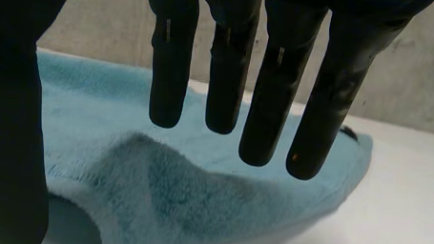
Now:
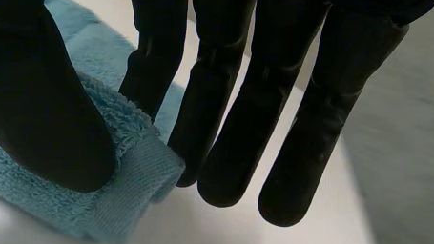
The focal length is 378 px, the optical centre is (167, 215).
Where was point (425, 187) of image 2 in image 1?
out of view
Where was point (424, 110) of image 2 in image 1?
out of view
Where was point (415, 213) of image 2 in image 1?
out of view
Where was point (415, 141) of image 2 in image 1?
out of view
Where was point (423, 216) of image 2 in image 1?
out of view
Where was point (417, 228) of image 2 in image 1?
out of view
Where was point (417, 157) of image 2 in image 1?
out of view
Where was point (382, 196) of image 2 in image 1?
out of view
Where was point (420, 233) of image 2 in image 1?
out of view
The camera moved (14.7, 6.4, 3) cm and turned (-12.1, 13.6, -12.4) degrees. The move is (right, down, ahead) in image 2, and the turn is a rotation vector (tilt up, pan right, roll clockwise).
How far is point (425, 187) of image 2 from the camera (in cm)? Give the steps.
In image 1: out of view, so can't triangulate
Depth by eye ≈ 60.8 cm
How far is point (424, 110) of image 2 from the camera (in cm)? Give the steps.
In image 1: out of view, so can't triangulate
Depth by eye ≈ 55.4 cm
